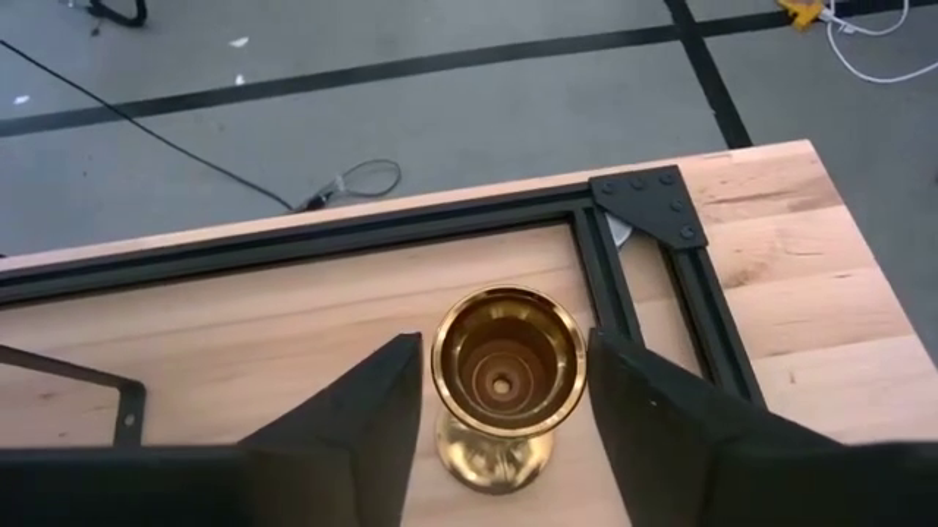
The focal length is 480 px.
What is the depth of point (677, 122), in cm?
139.2
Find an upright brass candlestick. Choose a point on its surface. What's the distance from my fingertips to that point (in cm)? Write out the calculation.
Where the fingertips would meet: at (510, 347), depth ~ 10.9 cm
Upright brass candlestick: at (504, 372), depth ~ 11.1 cm
Forward = object depth - fingertip depth = 11.1 - 10.9 = 0.2 cm
Right of the fingertips ~ -0.1 cm
Down from the fingertips ~ 0.6 cm
Total distance = sqrt(forward**2 + right**2 + down**2) = sqrt(0.2**2 + (-0.1)**2 + 0.6**2) = 0.6 cm
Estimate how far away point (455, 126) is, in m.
1.420
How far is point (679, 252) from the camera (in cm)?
29.6
